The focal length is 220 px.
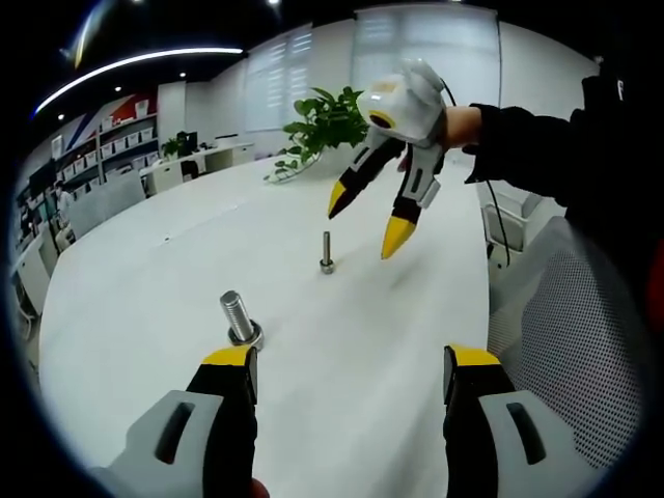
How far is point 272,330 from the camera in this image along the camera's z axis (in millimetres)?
216

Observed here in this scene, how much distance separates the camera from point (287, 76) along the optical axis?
263.1 centimetres

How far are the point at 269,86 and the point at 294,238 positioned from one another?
13.271 feet

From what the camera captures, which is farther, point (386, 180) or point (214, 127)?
point (214, 127)

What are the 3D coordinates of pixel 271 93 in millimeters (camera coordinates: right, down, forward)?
(-1293, -2802, 2930)

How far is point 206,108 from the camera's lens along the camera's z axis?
12.008ft

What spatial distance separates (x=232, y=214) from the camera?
47.1 cm

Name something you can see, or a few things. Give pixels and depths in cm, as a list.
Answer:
- small bolt (327,252): 28.7 cm
- potted plant (327,118): 67.0 cm
- large bolt (241,319): 17.2 cm

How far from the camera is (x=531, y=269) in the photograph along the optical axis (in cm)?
22.3

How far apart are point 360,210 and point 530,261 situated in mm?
375

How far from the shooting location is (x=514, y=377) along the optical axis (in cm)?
15.7

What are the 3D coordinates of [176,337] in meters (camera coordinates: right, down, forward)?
(-0.194, 0.096, 0.185)

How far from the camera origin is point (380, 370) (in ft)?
0.60

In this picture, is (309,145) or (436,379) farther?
(309,145)

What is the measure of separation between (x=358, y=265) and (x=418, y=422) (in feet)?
0.75

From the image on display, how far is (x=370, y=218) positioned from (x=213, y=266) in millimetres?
326

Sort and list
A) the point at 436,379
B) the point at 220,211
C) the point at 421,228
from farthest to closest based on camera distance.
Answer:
the point at 220,211 > the point at 421,228 > the point at 436,379

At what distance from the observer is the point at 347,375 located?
179 millimetres
